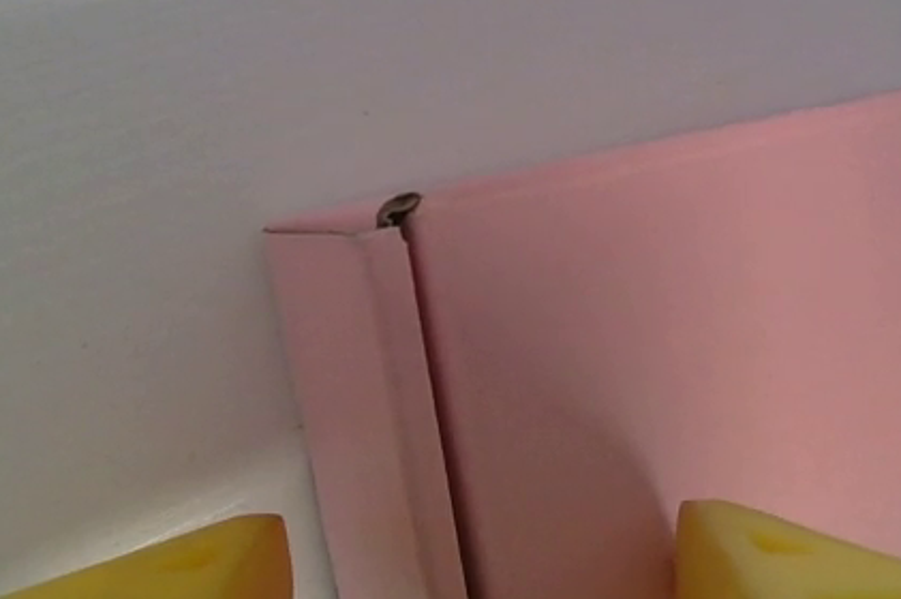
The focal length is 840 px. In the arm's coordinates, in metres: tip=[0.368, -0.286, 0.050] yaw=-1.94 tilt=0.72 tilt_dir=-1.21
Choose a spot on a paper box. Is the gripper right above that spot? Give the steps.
Paper box: pixel (801, 351)
Where the gripper would land: (469, 555)
Error right in the picture ≈ 0.047 m
Error up in the picture ≈ 0.020 m
Picture right, in the arm's axes = (cos(yaw), sin(yaw)) = (cos(-1.94), sin(-1.94)) = (-0.361, -0.933)
Picture up, in the arm's axes = (-sin(yaw), cos(yaw)) = (0.933, -0.361)
Move = error right · picture right + error up · picture up = 0.047 · (-0.361, -0.933) + 0.020 · (0.933, -0.361) = (0.002, -0.051) m
Goal = tip + move = (0.368, -0.286) + (0.002, -0.051) = (0.370, -0.337) m
Distance to move = √(0.002² + (-0.051)²) = 0.051 m
Lined up (within 0.02 m)? 0.051 ≥ 0.02, so no
